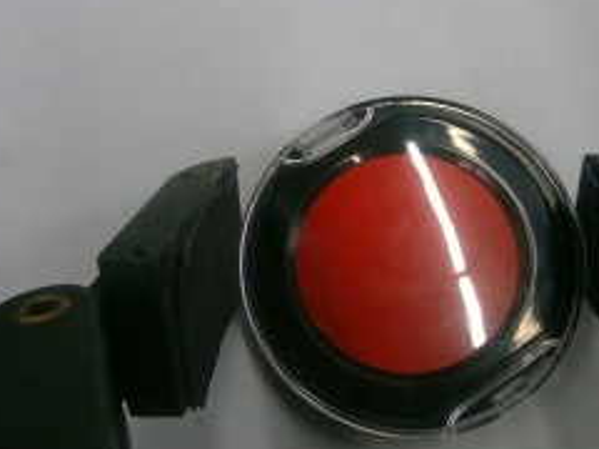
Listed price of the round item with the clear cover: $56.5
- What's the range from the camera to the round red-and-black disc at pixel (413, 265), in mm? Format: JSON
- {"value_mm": 83}
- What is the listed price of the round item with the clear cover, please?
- It is $56.5.
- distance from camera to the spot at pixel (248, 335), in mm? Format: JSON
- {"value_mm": 92}
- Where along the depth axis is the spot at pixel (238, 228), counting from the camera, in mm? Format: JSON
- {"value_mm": 92}
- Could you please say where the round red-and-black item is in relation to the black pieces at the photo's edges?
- It is between the black pieces on the left and right.
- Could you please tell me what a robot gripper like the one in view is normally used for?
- Grasping and holding objects.
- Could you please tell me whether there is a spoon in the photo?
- No, there isn't.
